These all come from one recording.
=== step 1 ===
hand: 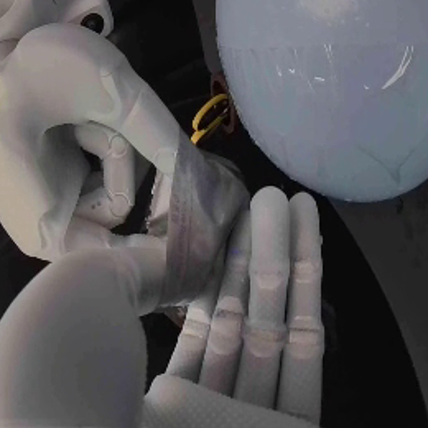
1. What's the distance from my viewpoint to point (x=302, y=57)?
9.5 centimeters
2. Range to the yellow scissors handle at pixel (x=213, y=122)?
35.7 centimeters
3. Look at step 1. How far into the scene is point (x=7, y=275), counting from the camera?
76.2 centimeters
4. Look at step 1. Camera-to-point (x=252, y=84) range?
12.4 centimeters
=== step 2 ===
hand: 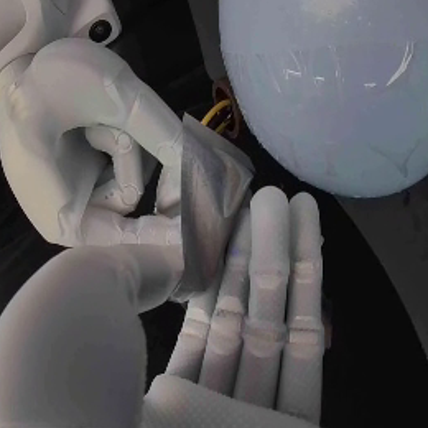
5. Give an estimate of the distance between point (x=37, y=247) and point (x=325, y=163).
123.7 centimeters
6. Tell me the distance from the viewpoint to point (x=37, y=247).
89.3 centimeters
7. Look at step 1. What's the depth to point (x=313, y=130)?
11.1 centimeters
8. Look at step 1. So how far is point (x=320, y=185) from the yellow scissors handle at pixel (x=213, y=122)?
25.0 centimeters
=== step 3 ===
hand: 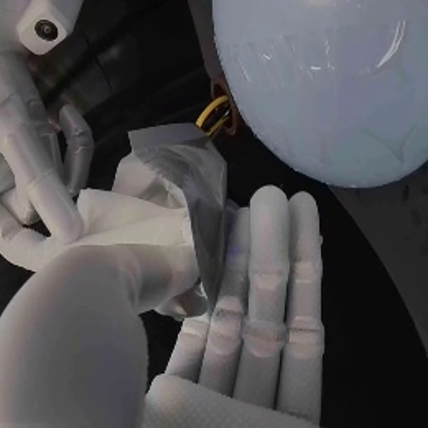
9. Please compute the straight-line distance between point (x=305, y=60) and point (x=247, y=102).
5.1 centimeters
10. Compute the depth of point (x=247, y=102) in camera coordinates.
14.3 centimeters
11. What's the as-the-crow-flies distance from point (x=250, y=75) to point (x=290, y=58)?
2.9 centimeters
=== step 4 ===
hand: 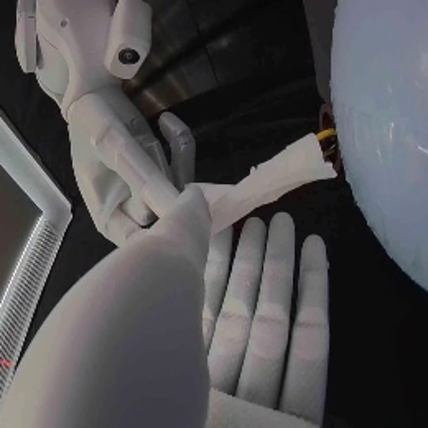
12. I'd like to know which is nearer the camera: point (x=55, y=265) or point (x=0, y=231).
point (x=0, y=231)
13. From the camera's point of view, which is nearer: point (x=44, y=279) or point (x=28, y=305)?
point (x=28, y=305)
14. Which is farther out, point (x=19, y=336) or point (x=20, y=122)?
point (x=20, y=122)
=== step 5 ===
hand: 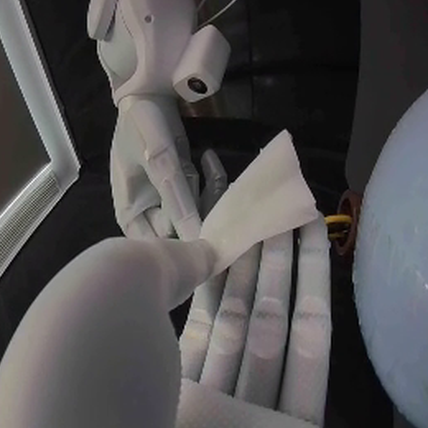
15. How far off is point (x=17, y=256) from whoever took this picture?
97.1 centimeters
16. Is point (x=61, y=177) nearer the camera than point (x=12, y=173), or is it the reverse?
point (x=12, y=173)
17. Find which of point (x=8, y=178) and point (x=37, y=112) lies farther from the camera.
point (x=37, y=112)
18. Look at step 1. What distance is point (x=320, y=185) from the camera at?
13.7 centimeters
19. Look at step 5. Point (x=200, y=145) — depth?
120.7 centimeters
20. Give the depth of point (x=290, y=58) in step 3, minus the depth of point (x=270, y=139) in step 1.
-3.7 centimeters
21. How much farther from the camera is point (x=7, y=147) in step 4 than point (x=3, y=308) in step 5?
34.5 centimeters
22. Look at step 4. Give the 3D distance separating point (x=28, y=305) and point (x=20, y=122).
101.7 centimeters
